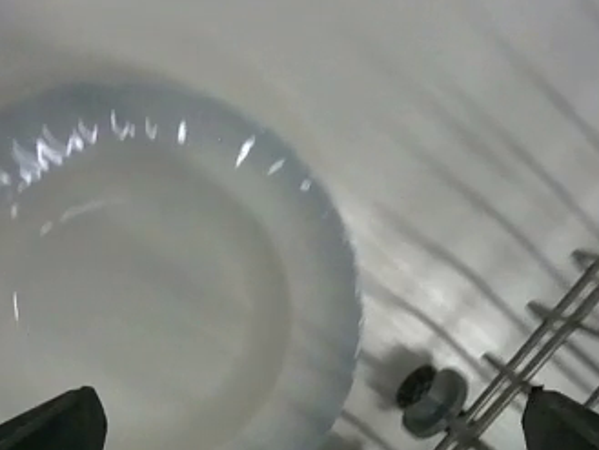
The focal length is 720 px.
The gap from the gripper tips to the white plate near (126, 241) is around 175 millimeters.
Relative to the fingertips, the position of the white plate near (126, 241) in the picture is higher.
